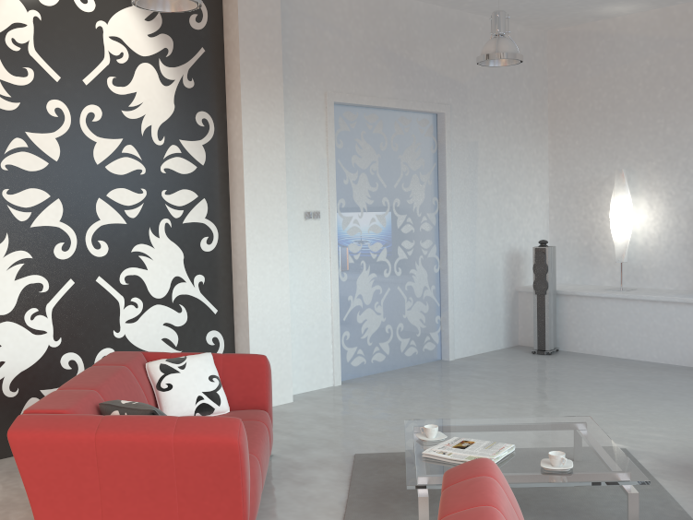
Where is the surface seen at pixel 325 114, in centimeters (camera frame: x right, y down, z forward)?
(-18, -124, 703)

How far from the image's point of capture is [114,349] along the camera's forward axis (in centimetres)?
583

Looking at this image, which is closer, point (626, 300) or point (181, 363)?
point (181, 363)

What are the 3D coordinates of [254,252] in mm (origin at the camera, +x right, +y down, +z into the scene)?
(-707, -60, 6343)

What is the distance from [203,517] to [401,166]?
195 inches

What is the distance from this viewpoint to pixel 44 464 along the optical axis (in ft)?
10.9

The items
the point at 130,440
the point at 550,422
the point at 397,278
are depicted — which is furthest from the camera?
the point at 397,278

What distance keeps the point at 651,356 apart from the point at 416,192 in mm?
2775

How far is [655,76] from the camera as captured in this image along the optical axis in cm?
820

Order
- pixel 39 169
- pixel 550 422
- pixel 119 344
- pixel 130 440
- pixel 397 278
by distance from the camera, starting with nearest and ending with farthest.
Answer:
pixel 130 440 → pixel 550 422 → pixel 39 169 → pixel 119 344 → pixel 397 278

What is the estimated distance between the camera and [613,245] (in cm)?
868

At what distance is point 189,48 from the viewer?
6150 millimetres

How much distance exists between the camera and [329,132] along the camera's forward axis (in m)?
7.05

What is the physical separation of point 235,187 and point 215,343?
1.21 m

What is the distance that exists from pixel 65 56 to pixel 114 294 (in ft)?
5.36

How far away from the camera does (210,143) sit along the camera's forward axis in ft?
20.6

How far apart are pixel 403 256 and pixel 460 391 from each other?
159cm

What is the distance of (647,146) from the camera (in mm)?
8321

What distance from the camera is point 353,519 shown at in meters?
4.04

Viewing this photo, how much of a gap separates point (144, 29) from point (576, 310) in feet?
16.5

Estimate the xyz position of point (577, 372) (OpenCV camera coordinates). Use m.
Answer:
(2.12, 1.03, 7.43)

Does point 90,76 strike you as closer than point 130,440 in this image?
No

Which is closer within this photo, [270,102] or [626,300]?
[270,102]
